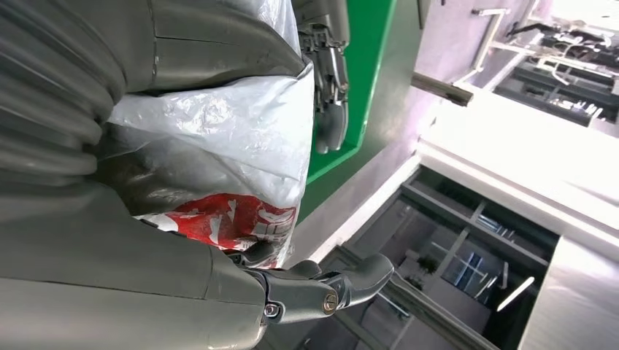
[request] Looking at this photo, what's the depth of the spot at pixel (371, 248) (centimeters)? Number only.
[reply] 294.9
